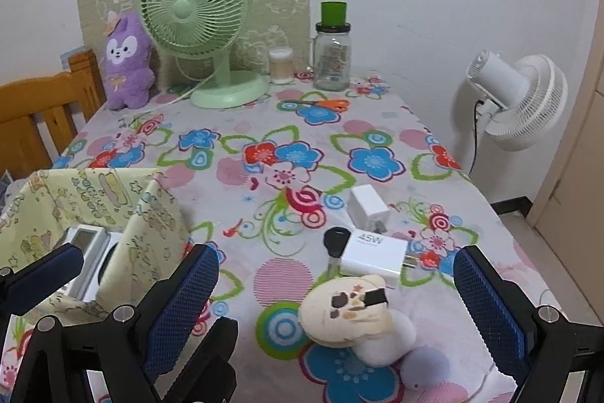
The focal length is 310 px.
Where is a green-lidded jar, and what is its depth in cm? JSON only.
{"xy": [333, 42], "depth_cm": 58.3}
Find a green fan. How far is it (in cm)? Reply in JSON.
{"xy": [193, 3], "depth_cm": 41.1}
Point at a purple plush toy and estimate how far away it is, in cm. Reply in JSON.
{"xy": [129, 80], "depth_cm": 54.8}
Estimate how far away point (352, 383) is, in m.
0.197
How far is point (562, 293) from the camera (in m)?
0.947
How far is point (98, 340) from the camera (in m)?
0.052
